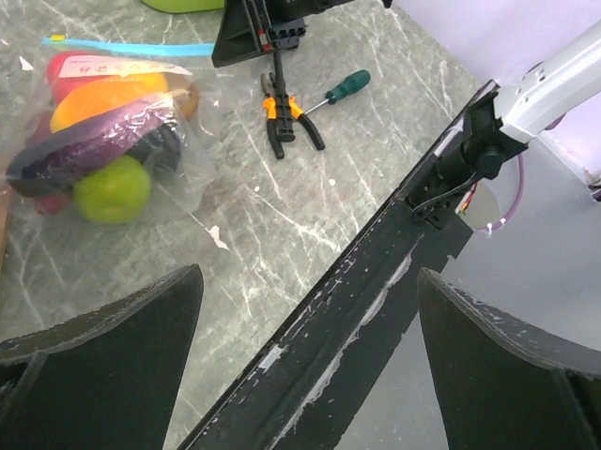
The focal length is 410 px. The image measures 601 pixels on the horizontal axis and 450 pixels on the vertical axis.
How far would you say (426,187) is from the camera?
59.3 cm

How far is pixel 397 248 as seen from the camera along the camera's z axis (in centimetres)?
54.2

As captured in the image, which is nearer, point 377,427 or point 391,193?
point 377,427

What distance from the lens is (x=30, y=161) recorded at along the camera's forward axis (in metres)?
0.347

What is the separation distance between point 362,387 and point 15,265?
37.4cm

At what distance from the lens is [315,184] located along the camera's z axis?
1.787ft

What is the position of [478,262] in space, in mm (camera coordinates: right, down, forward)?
(262, 55, 579)

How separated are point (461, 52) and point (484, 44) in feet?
0.150

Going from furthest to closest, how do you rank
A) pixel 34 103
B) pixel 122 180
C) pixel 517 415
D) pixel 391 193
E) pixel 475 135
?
1. pixel 391 193
2. pixel 475 135
3. pixel 34 103
4. pixel 122 180
5. pixel 517 415

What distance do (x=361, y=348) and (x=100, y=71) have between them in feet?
1.303

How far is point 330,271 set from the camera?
0.506 meters

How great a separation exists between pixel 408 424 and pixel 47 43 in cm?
61.5

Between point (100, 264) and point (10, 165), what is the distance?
0.399 ft

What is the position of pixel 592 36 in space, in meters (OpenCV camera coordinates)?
(0.299, -0.194, 0.394)

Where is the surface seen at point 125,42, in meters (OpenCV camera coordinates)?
(-0.221, -0.232, 0.527)

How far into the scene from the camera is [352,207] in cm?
54.8

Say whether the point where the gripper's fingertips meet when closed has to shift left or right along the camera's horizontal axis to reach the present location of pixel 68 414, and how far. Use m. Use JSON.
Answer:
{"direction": "left", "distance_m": 0.045}

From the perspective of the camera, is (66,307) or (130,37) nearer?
(66,307)

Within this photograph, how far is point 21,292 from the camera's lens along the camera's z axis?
391 millimetres

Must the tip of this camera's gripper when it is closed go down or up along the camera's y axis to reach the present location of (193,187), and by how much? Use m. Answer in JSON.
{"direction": "up", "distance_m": 0.061}

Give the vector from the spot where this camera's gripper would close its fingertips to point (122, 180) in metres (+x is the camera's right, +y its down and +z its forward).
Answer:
(-0.171, -0.060, 0.243)

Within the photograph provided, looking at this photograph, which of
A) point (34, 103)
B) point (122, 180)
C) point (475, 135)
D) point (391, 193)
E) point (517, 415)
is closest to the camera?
point (517, 415)

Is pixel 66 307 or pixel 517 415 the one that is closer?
pixel 517 415

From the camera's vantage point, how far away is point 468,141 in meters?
0.524

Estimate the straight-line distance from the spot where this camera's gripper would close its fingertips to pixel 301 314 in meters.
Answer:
0.329

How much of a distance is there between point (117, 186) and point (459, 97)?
600mm

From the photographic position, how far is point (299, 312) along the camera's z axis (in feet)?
1.551
